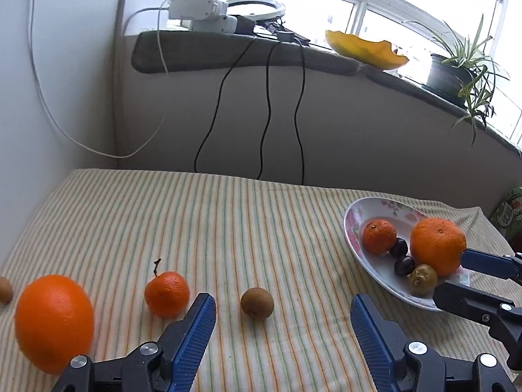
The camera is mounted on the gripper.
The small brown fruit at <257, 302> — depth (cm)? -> 19 cm
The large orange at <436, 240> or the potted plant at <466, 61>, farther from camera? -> the potted plant
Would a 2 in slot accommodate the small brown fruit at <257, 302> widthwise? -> yes
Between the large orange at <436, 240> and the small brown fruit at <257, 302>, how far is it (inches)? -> 8 in
